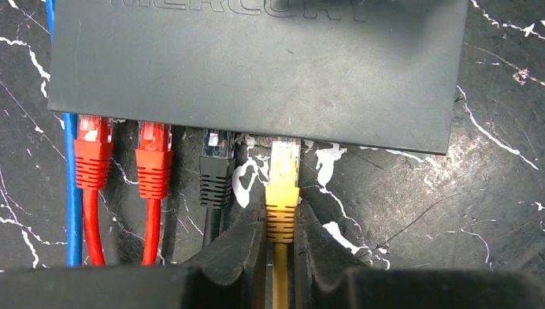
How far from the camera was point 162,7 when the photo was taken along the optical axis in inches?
5.22

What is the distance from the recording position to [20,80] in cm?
17.4

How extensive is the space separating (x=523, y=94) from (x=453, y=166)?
0.04 metres

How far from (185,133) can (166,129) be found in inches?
0.59

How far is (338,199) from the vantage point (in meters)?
0.15

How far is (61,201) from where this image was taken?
17.2 centimetres

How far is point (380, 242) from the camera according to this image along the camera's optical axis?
0.15 metres

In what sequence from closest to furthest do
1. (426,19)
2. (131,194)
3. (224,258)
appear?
(224,258)
(426,19)
(131,194)

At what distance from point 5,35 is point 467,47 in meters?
0.22

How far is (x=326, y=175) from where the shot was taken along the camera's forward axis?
0.15m

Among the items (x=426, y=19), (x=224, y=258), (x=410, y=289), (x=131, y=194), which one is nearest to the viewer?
(x=410, y=289)

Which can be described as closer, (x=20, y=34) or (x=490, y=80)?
(x=490, y=80)

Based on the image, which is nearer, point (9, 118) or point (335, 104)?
point (335, 104)

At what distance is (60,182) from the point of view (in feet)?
0.56

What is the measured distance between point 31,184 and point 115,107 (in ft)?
0.26

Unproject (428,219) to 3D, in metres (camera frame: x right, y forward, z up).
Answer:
(0.067, 0.143, -0.028)

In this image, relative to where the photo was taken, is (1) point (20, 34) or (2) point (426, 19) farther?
(1) point (20, 34)

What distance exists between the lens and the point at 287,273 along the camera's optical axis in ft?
0.43

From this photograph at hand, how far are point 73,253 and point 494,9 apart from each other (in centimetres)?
21.4

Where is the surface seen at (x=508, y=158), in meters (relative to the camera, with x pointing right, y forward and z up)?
(0.098, 0.137, -0.002)

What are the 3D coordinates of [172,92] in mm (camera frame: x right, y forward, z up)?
(-38, 133, 24)

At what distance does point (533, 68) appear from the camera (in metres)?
0.14

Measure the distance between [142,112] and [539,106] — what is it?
0.525ft
